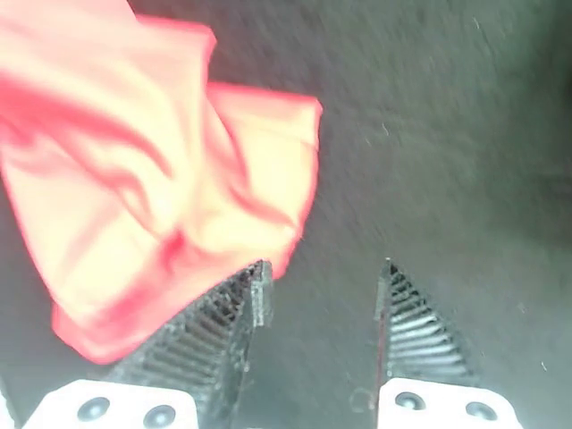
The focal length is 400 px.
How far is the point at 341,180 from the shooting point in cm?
22.7

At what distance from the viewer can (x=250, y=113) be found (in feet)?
0.732

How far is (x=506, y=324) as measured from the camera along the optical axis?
23.4 cm

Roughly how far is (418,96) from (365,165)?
4.5 cm

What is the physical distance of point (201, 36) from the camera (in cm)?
21.9

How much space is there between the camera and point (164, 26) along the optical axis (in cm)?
21.9

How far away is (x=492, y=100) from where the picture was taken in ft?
0.709

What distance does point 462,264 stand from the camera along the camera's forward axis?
0.230 meters

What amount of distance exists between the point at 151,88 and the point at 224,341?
16.0cm

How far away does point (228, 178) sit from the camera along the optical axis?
0.223 metres

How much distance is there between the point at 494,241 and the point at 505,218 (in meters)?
0.014

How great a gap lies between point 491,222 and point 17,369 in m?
0.303

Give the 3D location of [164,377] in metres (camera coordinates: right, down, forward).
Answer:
(-0.024, 0.035, 0.085)

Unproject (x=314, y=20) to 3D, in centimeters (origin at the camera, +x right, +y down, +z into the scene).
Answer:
(1.7, -9.9, 21.5)
